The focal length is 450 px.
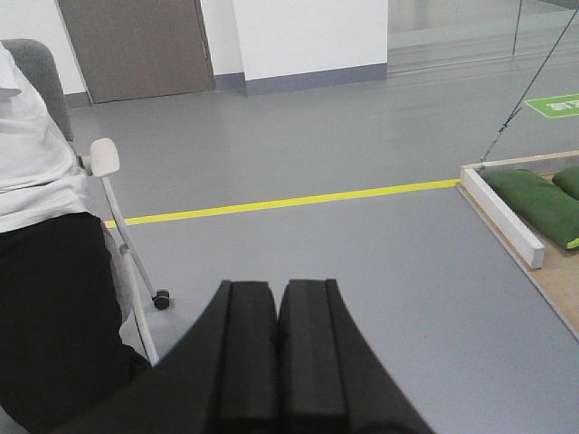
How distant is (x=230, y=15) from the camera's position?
10.067ft

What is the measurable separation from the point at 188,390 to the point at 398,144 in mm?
2225

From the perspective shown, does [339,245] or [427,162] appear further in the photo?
[427,162]

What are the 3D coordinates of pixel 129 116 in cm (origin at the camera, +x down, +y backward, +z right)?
(-55.2, -304.0, -100.2)

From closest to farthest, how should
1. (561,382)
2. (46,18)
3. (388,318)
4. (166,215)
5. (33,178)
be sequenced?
(33,178) < (561,382) < (388,318) < (166,215) < (46,18)

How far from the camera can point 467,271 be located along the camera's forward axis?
54.86 inches

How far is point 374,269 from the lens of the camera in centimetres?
144.8

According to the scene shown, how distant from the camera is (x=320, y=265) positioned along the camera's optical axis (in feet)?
4.928

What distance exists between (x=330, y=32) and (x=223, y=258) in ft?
6.242

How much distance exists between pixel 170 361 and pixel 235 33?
326.6 cm

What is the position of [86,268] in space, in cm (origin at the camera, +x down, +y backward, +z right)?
(12.5, -79.6, -33.8)

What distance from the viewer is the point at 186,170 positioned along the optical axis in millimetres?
2232

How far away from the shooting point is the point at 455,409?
3.360 feet

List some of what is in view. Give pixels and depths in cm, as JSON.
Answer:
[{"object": "grey floor", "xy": [362, 235], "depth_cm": 160.8}]

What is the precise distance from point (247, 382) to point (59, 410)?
749 millimetres

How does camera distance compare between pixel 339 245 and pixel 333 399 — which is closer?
pixel 333 399

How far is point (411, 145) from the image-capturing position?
217.7 cm

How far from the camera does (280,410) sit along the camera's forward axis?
84mm
